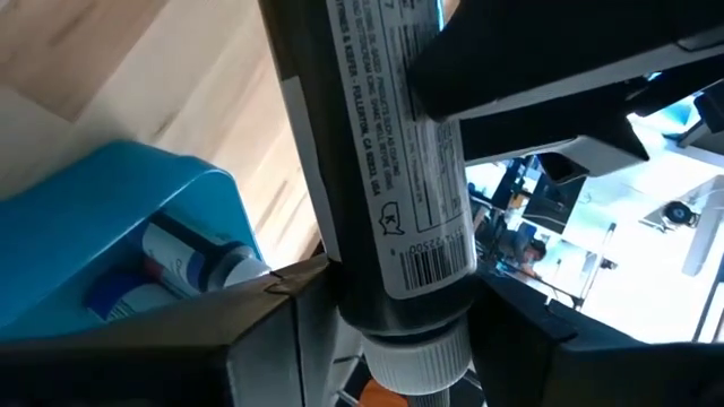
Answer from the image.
**Is it pixel 604,149 or pixel 43,209 that's farther from the camera? Answer in a sentence.**
Comparing how far pixel 604,149 and pixel 43,209 are from the camera, the farther is pixel 43,209.

**What's the camera's distance to pixel 186,172? Measure in inches. Answer in a sentence.**
Pixel 186,172 appears at a camera distance of 7 in.

**Could you estimate how far pixel 146,197 is from the camera? Measure in inches. Answer in a sentence.**
Pixel 146,197 is at a depth of 6 in.

**Let me know the depth of pixel 259,164. Measure in inches. Answer in a sentence.**
The camera is separated from pixel 259,164 by 12 in.

**How far do you reckon pixel 604,149 is from pixel 244,263? Measure in inches. Answer in a sentence.**
From pixel 604,149 to pixel 244,263 it is 6 in.

**Identify the one closer to the camera: pixel 244,263 or pixel 338,260. Answer in a sentence.**
In the depth comparison of pixel 244,263 and pixel 338,260, the closer one is pixel 338,260.

**How distant is pixel 43,209 from pixel 146,197? Measure in inches. Answer in a sentence.**
The actual distance between pixel 146,197 and pixel 43,209 is close to 2 in.

